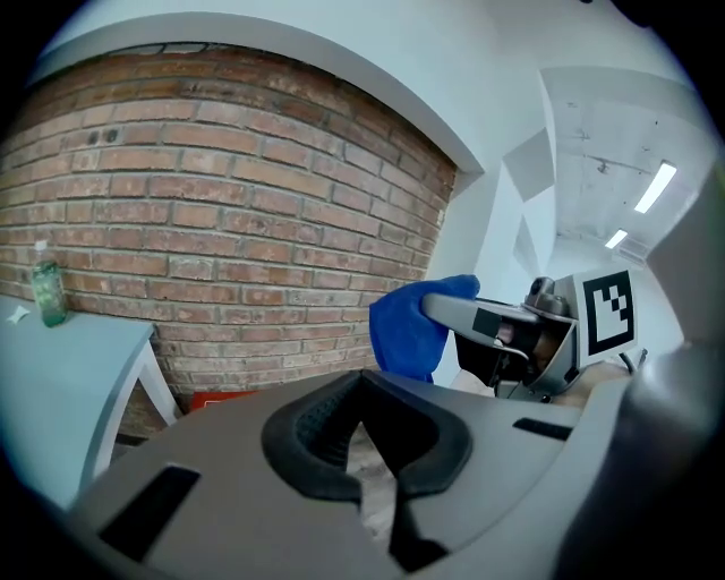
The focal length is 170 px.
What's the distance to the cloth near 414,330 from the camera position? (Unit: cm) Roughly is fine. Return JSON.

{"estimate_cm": 16}

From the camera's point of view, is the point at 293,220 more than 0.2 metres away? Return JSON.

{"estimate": true}

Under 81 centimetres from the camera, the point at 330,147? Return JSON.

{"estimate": true}

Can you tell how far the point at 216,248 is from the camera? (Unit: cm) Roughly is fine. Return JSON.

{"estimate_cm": 32}

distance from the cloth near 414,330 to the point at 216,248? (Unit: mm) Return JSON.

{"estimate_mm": 432}

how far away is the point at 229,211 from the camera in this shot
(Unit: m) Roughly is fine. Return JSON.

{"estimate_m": 0.30}

